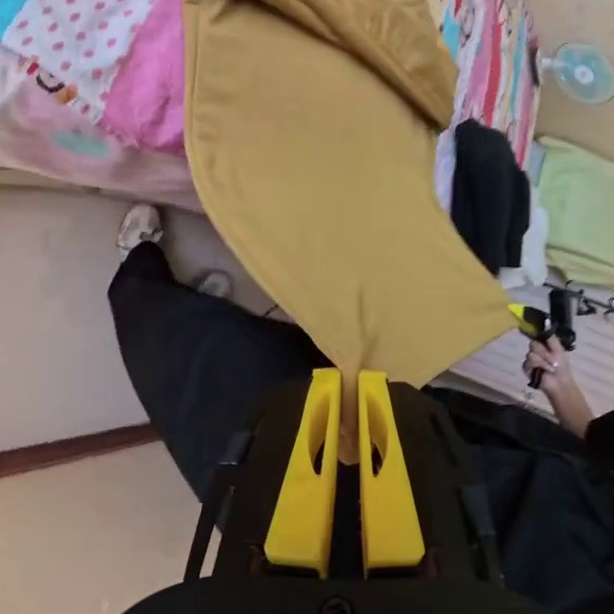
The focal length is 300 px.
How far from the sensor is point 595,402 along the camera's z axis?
1.47 metres

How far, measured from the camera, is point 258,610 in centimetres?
3.6

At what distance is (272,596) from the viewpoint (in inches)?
1.51

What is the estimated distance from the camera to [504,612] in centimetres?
2.7

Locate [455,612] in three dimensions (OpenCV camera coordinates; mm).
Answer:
(25, 53, 30)

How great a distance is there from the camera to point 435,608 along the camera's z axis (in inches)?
1.25

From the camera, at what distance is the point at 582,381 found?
156.6cm

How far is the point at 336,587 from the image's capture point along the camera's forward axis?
1.54 inches

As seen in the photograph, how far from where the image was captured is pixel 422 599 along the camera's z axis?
0.03 meters

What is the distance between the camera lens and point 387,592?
1.45 inches
